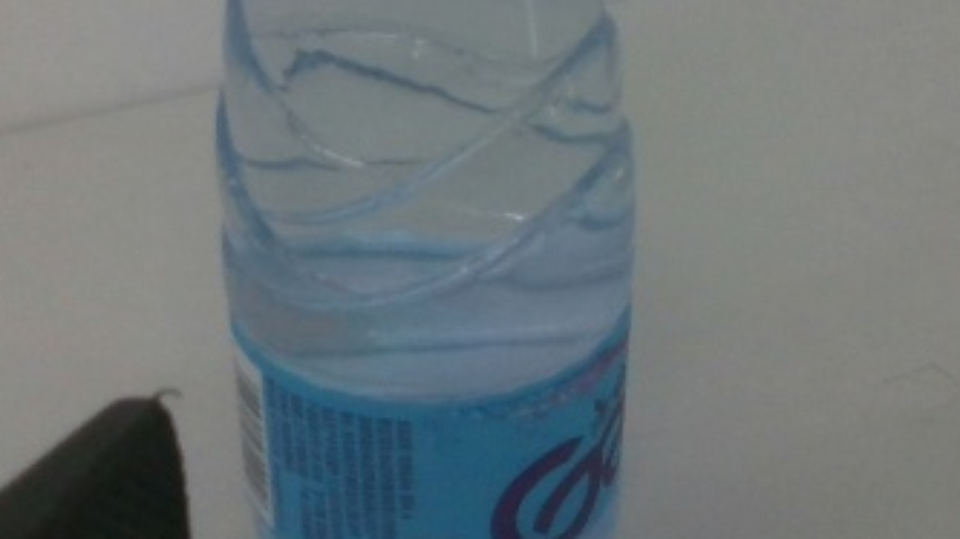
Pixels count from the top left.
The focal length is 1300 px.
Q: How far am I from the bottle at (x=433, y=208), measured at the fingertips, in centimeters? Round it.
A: 7cm
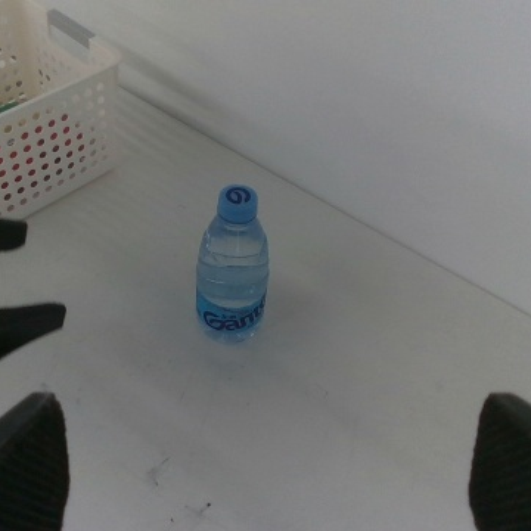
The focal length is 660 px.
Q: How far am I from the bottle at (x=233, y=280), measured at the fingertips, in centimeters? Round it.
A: 44cm
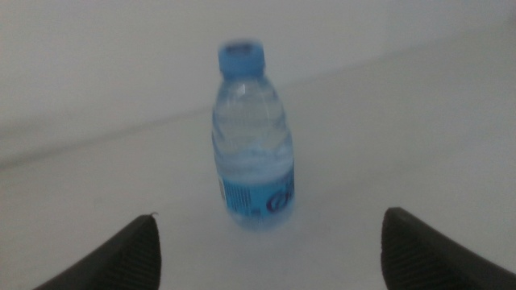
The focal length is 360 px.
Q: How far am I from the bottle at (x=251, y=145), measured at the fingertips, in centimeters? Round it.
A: 16cm
